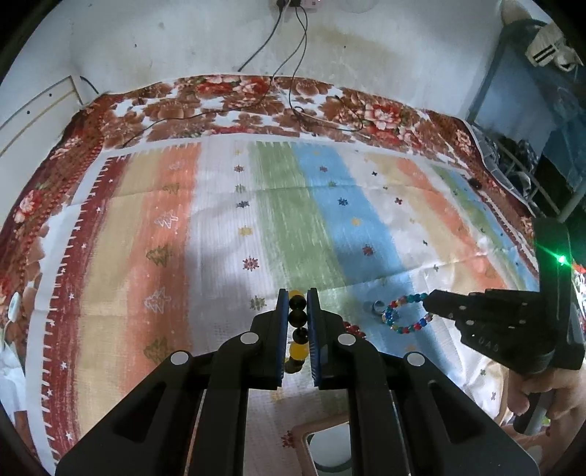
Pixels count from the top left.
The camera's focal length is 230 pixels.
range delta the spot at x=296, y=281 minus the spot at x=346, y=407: 9.7 cm
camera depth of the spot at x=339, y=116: 72.7 cm
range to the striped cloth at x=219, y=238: 32.3 cm
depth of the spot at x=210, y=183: 39.6 cm
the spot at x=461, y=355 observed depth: 25.8 cm
